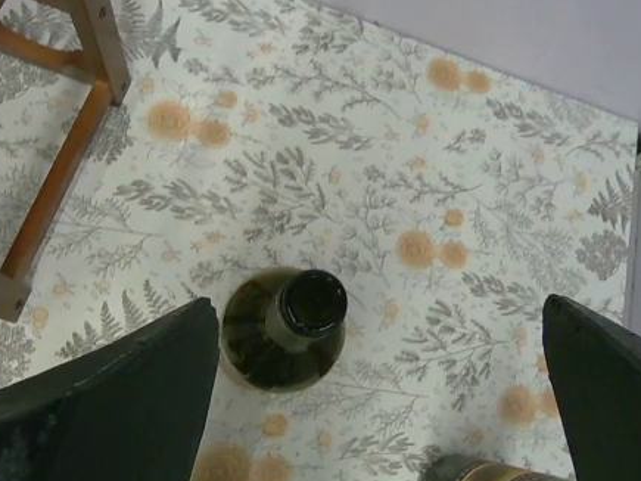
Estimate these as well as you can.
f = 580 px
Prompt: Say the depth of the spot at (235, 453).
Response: 0.494 meters

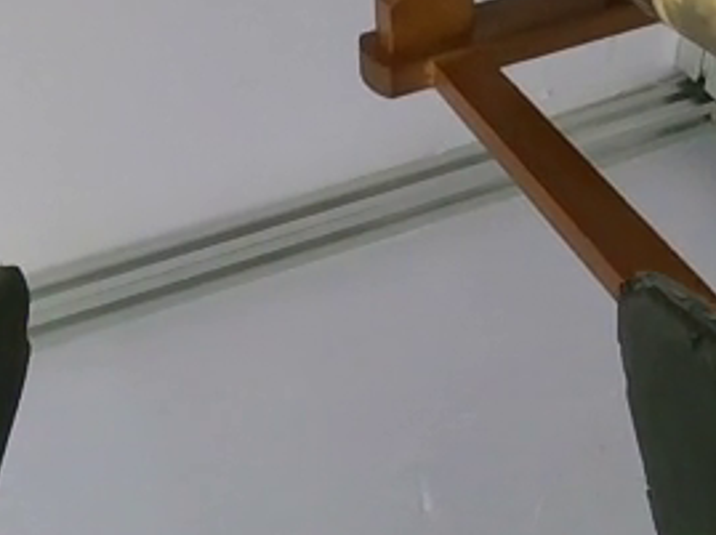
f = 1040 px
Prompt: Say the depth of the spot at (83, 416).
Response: 0.564 meters

